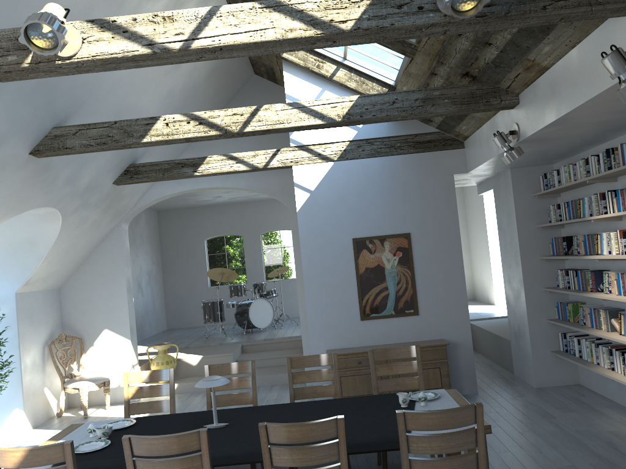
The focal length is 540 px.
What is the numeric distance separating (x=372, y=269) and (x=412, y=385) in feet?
7.34

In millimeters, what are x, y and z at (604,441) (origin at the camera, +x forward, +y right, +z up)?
(4814, 2592, -1843)

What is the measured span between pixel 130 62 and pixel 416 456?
4015 mm

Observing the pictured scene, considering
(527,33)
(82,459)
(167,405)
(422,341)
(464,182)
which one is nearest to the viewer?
(82,459)

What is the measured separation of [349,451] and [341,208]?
3975 mm

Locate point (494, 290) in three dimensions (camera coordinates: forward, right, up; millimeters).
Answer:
(11578, 3871, -1195)

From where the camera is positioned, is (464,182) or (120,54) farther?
(464,182)

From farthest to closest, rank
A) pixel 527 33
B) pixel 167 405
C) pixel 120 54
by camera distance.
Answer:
1. pixel 167 405
2. pixel 527 33
3. pixel 120 54

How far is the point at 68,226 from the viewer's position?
690 centimetres

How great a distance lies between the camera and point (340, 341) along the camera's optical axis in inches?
269

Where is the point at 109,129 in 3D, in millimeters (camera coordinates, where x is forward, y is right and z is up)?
(5037, -1894, 974)

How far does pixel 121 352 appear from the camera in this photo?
818cm

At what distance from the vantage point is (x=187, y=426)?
394 cm

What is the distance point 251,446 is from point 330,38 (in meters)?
2.50

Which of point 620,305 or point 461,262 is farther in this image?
point 461,262

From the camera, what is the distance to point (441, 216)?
6.88 meters

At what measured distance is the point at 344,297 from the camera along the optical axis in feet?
22.5

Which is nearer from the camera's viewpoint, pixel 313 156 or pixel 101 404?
pixel 313 156

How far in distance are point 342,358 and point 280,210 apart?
7.29m

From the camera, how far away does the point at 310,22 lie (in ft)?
9.89

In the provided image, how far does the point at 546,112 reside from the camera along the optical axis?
14.4ft

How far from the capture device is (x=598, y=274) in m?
5.74

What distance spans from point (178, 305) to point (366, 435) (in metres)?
10.6
